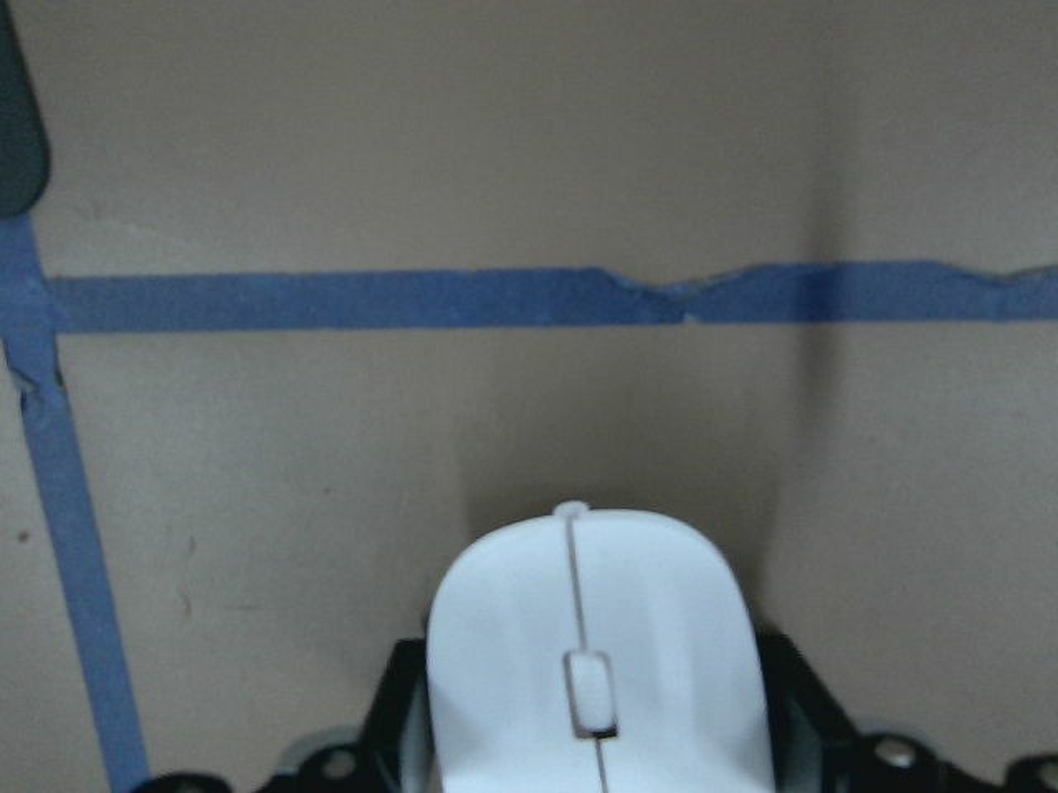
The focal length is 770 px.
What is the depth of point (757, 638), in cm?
14.7
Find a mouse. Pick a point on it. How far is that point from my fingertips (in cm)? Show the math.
Where the fingertips would meet: pixel (588, 673), depth ≈ 16.0 cm
Mouse: pixel (592, 661), depth ≈ 13.1 cm
Forward = object depth - fingertip depth = 13.1 - 16.0 = -2.9 cm
Right of the fingertips ≈ -0.1 cm
Down from the fingertips ≈ -1.2 cm
Distance = sqrt(forward^2 + right^2 + down^2) = sqrt((-2.9)^2 + (-0.1)^2 + (-1.2)^2) = 3.1 cm
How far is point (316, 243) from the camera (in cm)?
13.0
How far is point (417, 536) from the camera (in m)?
0.15
